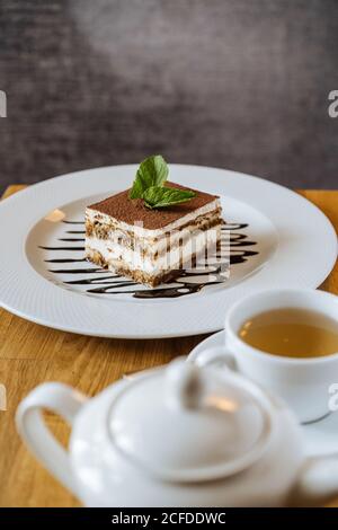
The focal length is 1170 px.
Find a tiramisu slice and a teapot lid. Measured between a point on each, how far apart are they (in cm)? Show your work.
Tiramisu slice: pixel (152, 231), depth ≈ 87.7 cm
Teapot lid: pixel (190, 422), depth ≈ 55.6 cm
Difference across the image ≈ 10.2 cm
Depth difference = 87.7 − 55.6 = 32.1 cm
Straight-line distance = √(difference across the image² + depth difference²) = √(10.2² + 32.1²) = 33.7 cm
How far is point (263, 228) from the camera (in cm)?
93.5
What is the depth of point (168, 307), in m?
0.801
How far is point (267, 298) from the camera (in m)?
0.686
